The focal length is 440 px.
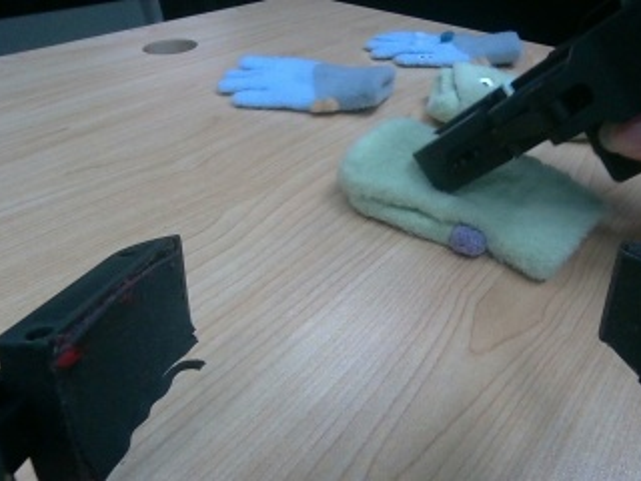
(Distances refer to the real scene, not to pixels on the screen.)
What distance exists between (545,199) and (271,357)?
13.4 centimetres

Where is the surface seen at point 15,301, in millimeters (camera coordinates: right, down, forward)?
(-117, 23, 176)

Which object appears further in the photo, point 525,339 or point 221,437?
point 525,339

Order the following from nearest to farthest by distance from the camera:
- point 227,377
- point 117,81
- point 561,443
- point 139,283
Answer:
1. point 139,283
2. point 561,443
3. point 227,377
4. point 117,81

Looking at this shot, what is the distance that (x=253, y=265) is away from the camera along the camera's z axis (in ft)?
0.61

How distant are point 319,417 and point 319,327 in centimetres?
3.5

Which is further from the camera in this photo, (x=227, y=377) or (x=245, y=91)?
(x=245, y=91)

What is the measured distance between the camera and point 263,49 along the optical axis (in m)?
0.42

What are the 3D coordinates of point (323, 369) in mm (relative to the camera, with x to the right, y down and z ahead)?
(1, 43, 146)

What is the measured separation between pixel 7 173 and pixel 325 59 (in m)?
0.26

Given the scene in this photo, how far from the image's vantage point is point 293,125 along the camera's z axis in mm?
287

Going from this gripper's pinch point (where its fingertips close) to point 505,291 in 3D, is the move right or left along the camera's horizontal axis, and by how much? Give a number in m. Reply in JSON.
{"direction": "right", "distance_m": 0.056}

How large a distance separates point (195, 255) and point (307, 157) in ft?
0.31

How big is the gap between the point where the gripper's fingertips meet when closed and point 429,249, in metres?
0.08

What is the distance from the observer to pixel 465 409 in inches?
5.19

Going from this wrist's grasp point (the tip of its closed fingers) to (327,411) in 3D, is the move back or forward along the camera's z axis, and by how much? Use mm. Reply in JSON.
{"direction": "forward", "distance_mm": 22}

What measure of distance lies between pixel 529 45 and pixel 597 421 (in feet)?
1.32

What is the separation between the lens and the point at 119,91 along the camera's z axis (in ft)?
1.13

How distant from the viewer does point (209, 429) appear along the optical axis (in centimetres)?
13.2

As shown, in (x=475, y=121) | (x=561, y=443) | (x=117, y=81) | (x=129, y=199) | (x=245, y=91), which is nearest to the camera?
(x=561, y=443)

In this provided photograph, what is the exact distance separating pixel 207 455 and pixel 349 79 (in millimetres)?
255

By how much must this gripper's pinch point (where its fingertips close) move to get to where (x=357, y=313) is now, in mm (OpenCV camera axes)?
(-4, 20, 51)

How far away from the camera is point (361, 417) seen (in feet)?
0.43

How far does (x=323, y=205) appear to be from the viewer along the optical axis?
0.716 feet

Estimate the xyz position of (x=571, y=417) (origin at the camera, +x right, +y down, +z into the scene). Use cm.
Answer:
(7.8, 5.5, 12.8)

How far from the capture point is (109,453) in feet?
0.23

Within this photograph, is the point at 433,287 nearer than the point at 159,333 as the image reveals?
No
